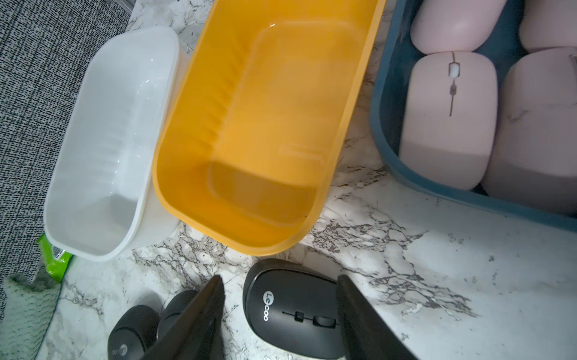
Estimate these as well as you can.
Operator: Suppose you drive the end effector forward by 18 cm. Would you still come up short of the white mouse at pixel (449, 120)? Write 1 for yes and 0 for no.
Robot: 0
Operator: how far forward must the claw go to be level with the black mouse at pixel (289, 295)
(Unit: centimeters)
Robot: Around 4.3 cm
Operator: image from the wrist: is it up or down to get on the white mouse at pixel (449, 120)
Robot: Up
Operator: Tell me the sideways distance I'd have to cover to line up with the white mouse at pixel (449, 120). (Unit: centimeters)
Robot: 12.2 cm to the right
Operator: how far left or right do the fingers have to go to be in line with the black mouse at pixel (289, 295)
(Unit: centimeters)
Robot: 0.5 cm to the right
